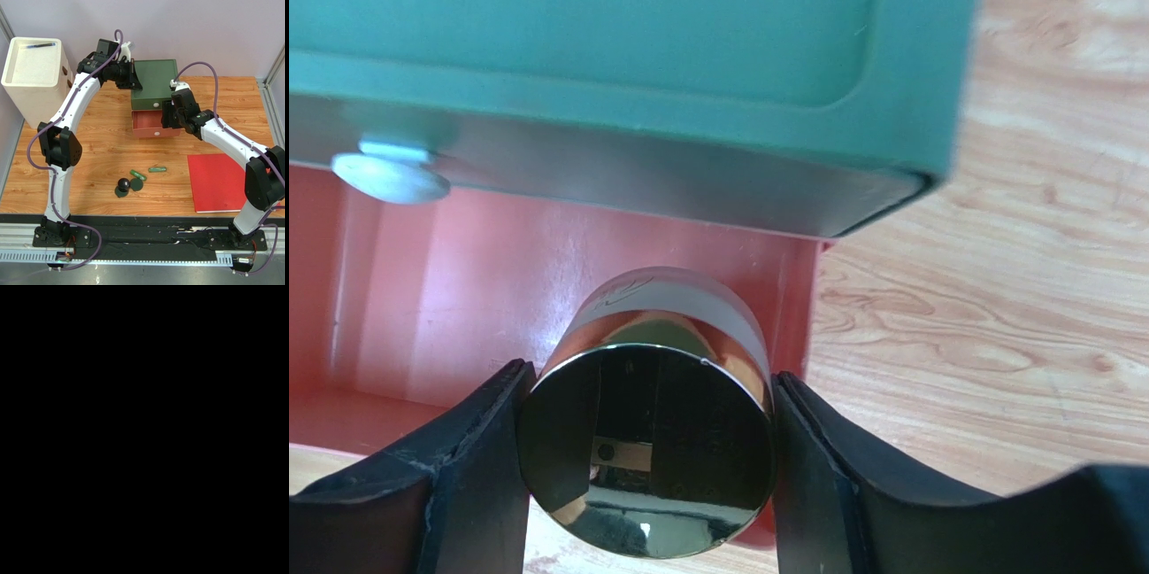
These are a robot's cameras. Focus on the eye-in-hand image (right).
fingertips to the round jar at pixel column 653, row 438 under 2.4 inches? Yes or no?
Yes.
